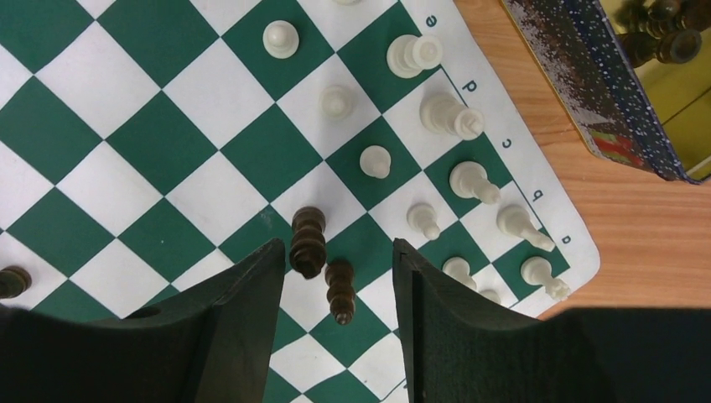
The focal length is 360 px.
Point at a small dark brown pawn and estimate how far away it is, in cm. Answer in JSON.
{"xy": [339, 270], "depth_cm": 19.8}
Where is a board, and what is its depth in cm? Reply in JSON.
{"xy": [171, 146], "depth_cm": 17.7}
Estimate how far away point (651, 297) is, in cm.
23.9
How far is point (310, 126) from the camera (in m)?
0.180
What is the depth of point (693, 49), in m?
0.151
